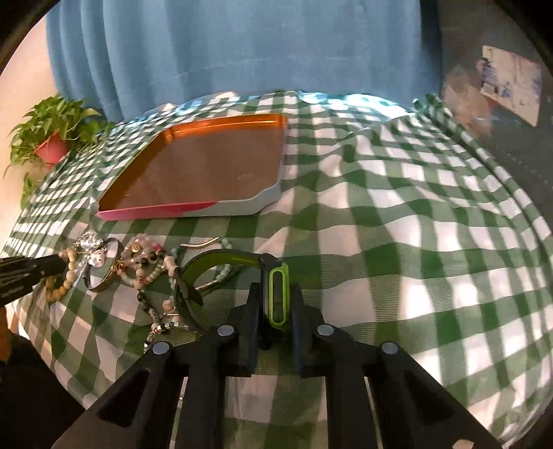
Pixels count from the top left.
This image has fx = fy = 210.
- between the spot at (141,335) and the spot at (433,252) which is further from camera
(a) the spot at (433,252)
(b) the spot at (141,335)
- a
- The spot at (301,313) or the tray at (214,207): which one is nearer the camera?
(a) the tray at (214,207)
(b) the spot at (301,313)
- b
- How far does the spot at (331,114) lie from the point of view of this shot?
(a) 0.35 metres
(b) 0.71 metres
- a
- Distance from camera: which is greater, the spot at (266,237) or the spot at (245,85)?
(a) the spot at (266,237)
(b) the spot at (245,85)
- b
